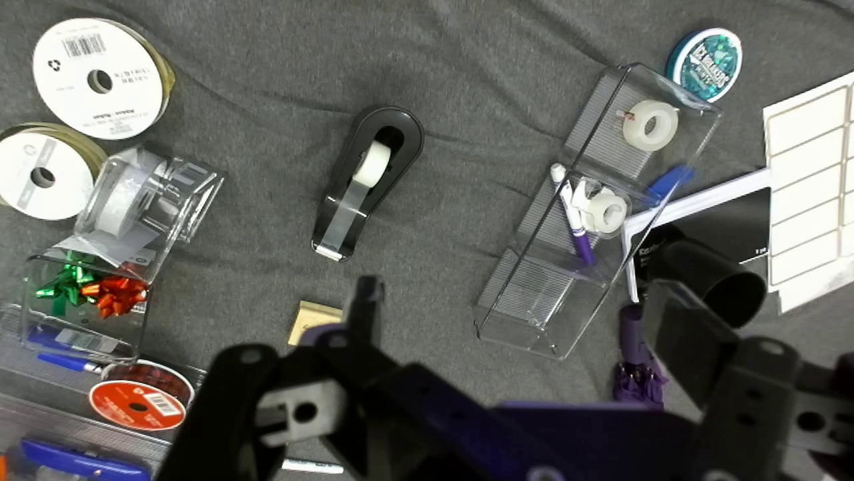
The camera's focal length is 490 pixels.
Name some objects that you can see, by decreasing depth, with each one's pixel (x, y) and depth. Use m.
clear tape roll: [604, 213], 0.592 m
yellow sticky note pad: [309, 314], 0.573 m
purple marker: [558, 172], 0.569 m
clear plastic organizer: [639, 135], 0.551 m
white ribbon spool: [635, 121], 0.547 m
black cylindrical cup: [735, 293], 0.546 m
clear plastic organizer: [20, 419], 0.544 m
clear plastic organizer: [66, 387], 0.538 m
teal round container: [707, 63], 0.525 m
red plaid ribbon spool: [145, 395], 0.524 m
red gift bow: [116, 295], 0.479 m
black tape dispenser: [383, 142], 0.468 m
clear plastic organizer: [75, 304], 0.468 m
clear tape roll: [373, 164], 0.461 m
green gift bow: [65, 287], 0.459 m
clear tape roll: [56, 186], 0.456 m
white ribbon spool: [42, 176], 0.455 m
clear plastic organizer: [145, 200], 0.447 m
clear tape roll: [131, 192], 0.416 m

